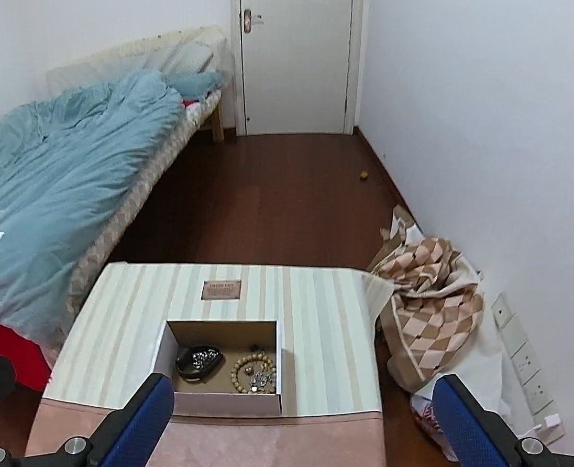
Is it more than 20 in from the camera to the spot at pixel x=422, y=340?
yep
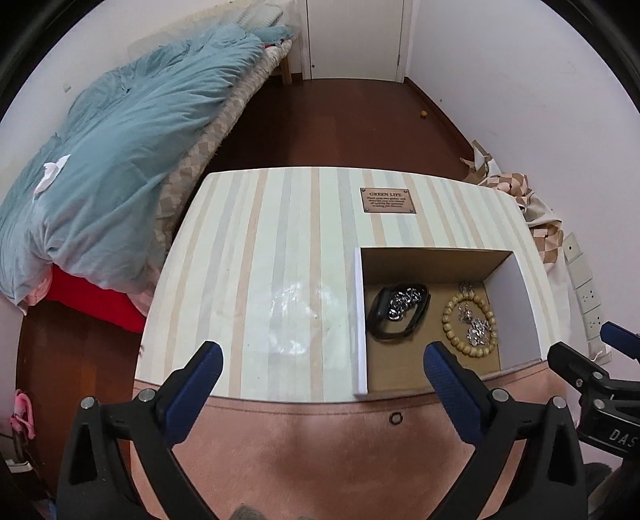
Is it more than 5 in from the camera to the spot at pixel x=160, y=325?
yep
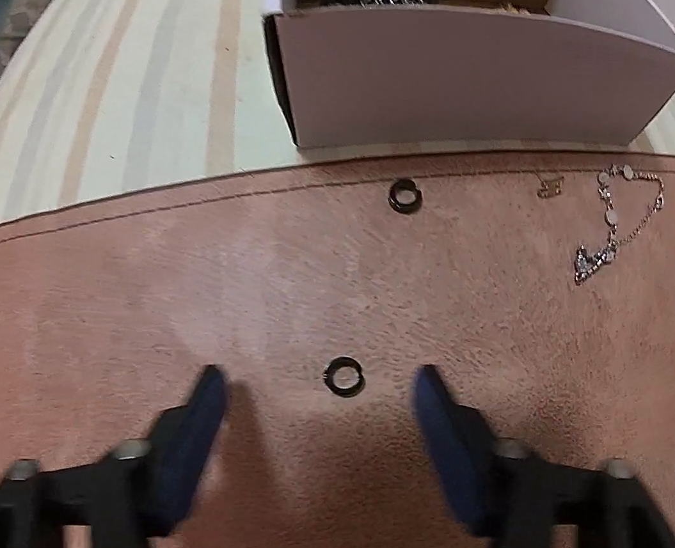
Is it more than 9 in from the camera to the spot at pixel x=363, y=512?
nope
